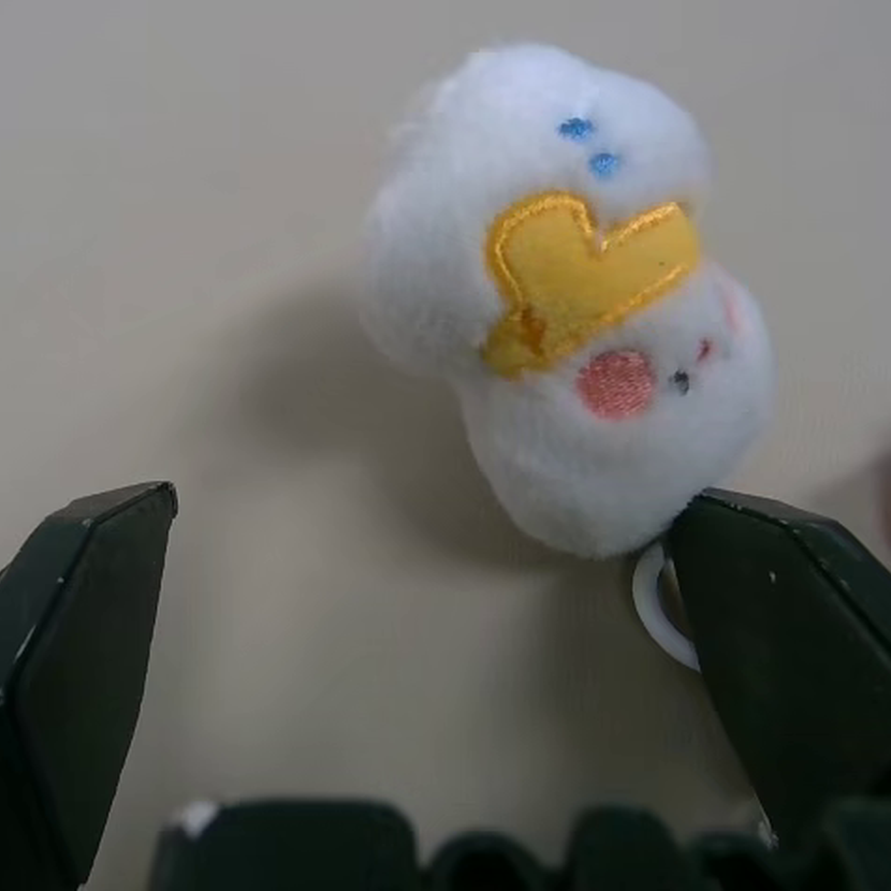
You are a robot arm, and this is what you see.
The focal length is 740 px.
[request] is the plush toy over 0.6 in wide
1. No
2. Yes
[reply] 2
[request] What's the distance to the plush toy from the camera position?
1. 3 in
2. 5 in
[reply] 1
